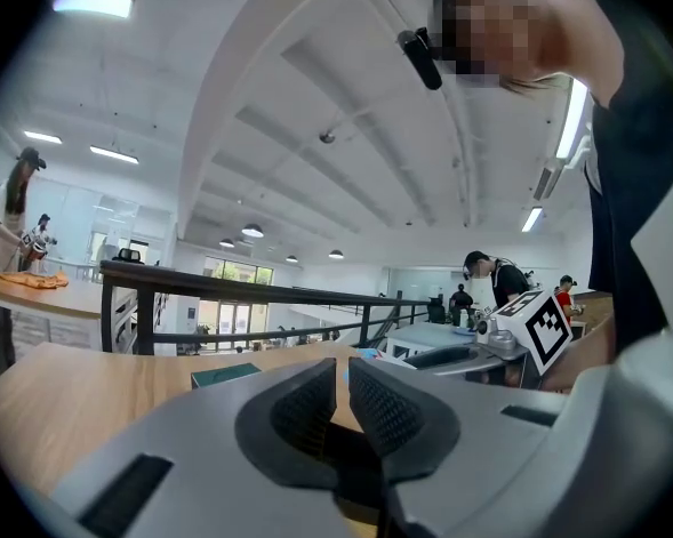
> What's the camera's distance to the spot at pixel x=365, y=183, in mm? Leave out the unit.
4083
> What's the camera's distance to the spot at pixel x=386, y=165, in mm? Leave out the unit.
2934
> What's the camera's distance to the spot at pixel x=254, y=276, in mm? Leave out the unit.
7225
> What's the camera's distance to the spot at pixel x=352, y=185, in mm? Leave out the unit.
4268
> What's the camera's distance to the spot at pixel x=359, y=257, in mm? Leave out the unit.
6774
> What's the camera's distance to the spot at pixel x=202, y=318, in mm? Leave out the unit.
6168
